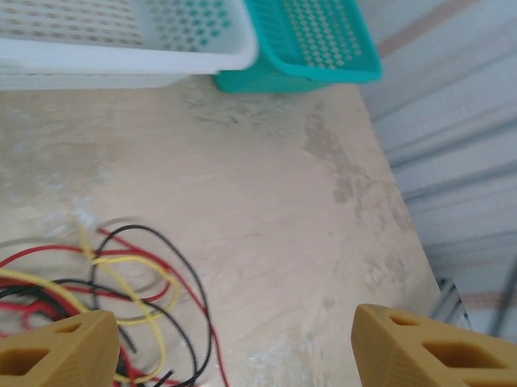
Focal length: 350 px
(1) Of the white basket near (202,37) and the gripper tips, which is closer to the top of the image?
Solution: The white basket near (202,37) is nearer the top of the image than the gripper tips.
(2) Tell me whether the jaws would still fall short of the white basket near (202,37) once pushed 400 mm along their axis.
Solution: No.
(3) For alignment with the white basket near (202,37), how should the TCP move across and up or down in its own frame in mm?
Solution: The offset is 29 mm to the left and 63 mm up.
